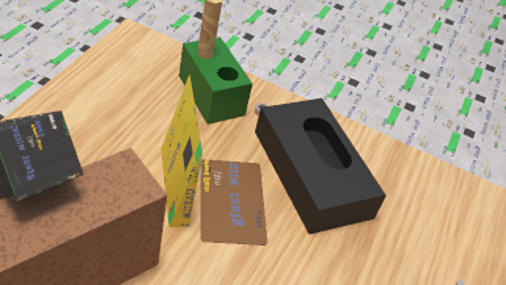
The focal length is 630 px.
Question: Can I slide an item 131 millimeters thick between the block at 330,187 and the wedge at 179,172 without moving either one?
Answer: No

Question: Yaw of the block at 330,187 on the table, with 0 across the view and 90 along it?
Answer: Roughly 68 degrees

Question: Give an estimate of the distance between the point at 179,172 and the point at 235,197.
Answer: Roughly 64 millimeters

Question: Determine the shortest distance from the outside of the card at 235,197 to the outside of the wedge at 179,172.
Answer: Roughly 9 millimeters

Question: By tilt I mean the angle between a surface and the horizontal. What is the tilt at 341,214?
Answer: Roughly 90 degrees

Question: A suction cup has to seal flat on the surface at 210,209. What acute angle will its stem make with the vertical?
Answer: Roughly 0 degrees

